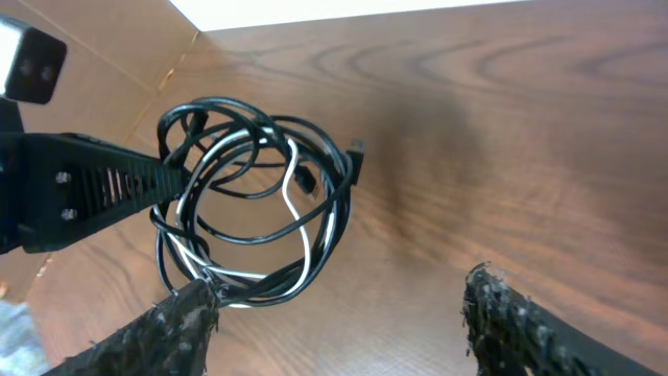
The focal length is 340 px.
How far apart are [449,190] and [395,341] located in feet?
0.54

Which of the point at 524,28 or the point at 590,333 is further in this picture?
the point at 524,28

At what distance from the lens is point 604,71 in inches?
13.03

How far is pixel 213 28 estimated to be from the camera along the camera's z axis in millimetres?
895

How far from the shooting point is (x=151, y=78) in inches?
35.03

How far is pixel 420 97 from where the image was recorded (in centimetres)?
43.8

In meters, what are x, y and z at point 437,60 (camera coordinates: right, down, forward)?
(0.142, -0.168, 0.448)

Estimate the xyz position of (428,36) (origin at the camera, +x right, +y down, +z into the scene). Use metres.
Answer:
(0.138, -0.212, 0.476)

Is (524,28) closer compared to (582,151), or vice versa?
(582,151)

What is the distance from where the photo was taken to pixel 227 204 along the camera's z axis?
55.0 centimetres

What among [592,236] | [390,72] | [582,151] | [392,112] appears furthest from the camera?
[390,72]

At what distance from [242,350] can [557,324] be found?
0.42 m

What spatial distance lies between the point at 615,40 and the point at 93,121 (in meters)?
0.99

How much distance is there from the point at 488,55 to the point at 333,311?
35.4 cm

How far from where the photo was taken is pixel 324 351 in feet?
1.18

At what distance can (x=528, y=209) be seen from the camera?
0.31m

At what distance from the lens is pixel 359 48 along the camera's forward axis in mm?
543

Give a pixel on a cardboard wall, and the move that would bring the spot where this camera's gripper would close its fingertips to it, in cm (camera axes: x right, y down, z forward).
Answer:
(115, 63), offset (-52.7, -33.6, 72.6)
